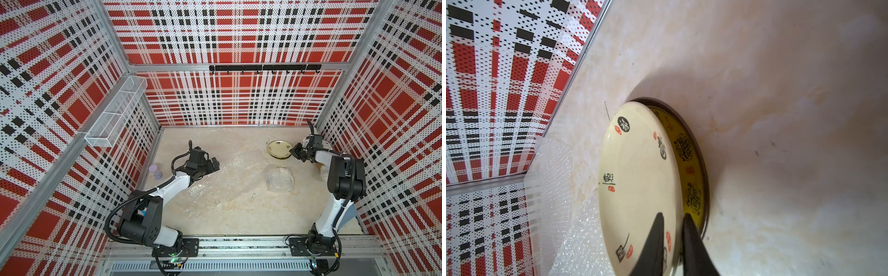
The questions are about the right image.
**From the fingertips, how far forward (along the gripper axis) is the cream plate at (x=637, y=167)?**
About 2.8 in.

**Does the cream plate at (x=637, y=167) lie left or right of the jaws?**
Left, I think.

